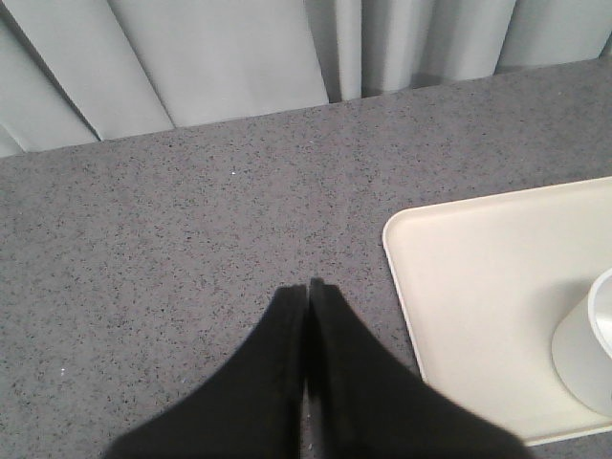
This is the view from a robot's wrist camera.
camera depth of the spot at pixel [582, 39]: 57.5 cm.
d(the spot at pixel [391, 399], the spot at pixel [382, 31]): 53.6 cm.
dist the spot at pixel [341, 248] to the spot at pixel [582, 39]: 40.3 cm.
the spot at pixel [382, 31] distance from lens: 54.6 cm.
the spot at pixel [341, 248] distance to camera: 46.7 cm.
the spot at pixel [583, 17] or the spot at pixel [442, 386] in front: The spot at pixel [442, 386].
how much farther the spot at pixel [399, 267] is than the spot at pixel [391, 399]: 37.8 cm.
